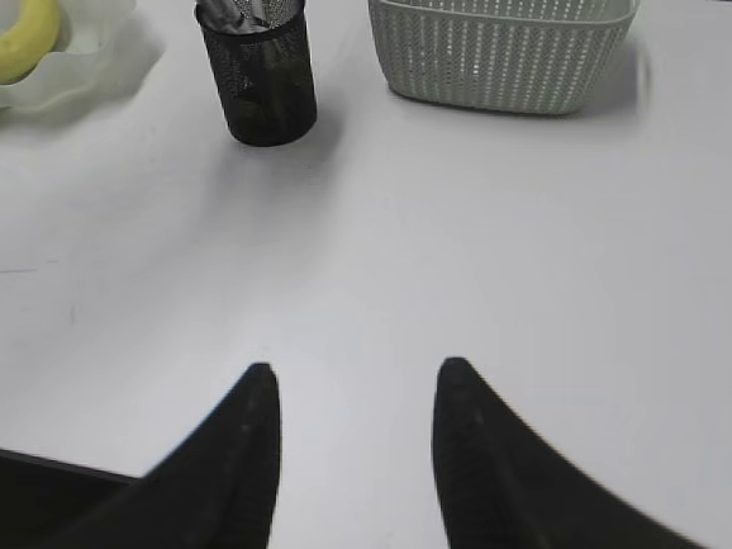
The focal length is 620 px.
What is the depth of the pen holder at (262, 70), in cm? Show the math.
Physical size: about 7.2 cm
Edges: (215, 78), (311, 67)
Size in the image = sqrt((311 - 215)^2 + (78 - 67)^2) = 97 px
Depth = focal length * physical size / size in the image = 620 * 7.2 / 97 = 46.0 cm
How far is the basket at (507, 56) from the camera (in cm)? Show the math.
Physical size: about 17.4 cm
Edges: (379, 57), (611, 57)
Size in the image = 611 - 379 = 232 px
Depth = focal length * physical size / size in the image = 620 * 17.4 / 232 = 46.5 cm
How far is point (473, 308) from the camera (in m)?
0.390
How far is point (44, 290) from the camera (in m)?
0.419
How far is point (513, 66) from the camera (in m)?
0.468
